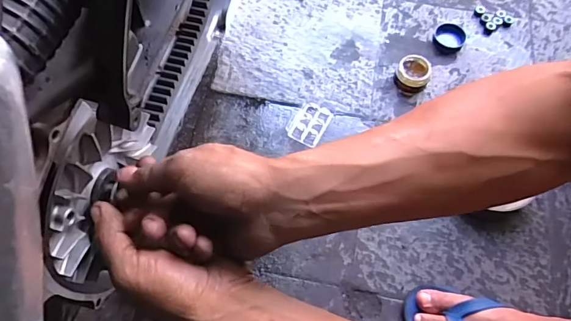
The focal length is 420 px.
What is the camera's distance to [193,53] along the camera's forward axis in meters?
0.486

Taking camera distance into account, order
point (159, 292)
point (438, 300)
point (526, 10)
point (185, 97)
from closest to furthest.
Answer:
point (159, 292) → point (185, 97) → point (438, 300) → point (526, 10)

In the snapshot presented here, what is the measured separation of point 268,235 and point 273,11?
67.0cm

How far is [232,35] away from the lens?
83.4 centimetres

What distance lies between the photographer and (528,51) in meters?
0.814

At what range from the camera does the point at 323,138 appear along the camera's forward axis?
0.729 m

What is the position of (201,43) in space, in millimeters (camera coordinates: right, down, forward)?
(-99, -139, 498)

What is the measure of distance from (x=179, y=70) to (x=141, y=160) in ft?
0.496

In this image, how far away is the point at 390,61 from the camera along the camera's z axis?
31.60 inches

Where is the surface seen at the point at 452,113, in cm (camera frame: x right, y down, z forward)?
(12.0, -3.4, 30.2)

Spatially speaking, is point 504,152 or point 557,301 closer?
point 504,152

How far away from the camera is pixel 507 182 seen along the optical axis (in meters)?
0.302

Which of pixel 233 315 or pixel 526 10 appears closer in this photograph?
pixel 233 315

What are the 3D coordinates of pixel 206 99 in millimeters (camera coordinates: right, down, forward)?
(-145, -112, 771)

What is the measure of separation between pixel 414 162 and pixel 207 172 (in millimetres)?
142

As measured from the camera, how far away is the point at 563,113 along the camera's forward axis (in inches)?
11.71

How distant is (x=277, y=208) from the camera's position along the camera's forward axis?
285 mm

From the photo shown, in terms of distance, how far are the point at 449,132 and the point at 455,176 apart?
0.100ft

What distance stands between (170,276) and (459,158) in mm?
213

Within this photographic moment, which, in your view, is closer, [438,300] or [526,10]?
[438,300]

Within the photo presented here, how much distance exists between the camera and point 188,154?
0.958 feet

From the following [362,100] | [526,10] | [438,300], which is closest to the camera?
[438,300]

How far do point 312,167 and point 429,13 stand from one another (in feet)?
2.287
